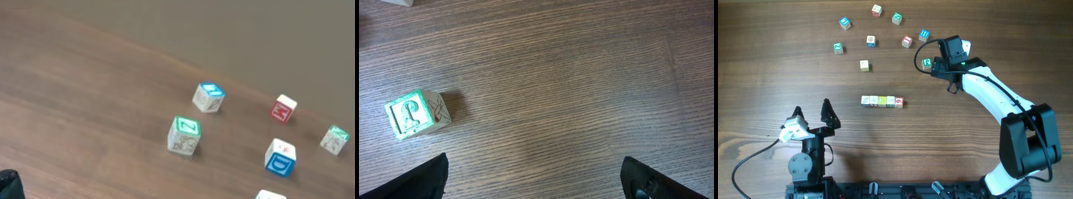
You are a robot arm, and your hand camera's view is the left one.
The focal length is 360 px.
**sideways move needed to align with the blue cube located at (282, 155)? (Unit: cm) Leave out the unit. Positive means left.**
-9.7

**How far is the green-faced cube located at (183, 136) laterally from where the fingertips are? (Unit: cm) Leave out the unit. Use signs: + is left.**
+2.1

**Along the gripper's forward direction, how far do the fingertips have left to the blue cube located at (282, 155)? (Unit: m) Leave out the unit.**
0.274

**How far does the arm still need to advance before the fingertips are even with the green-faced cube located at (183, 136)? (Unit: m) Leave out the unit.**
0.258

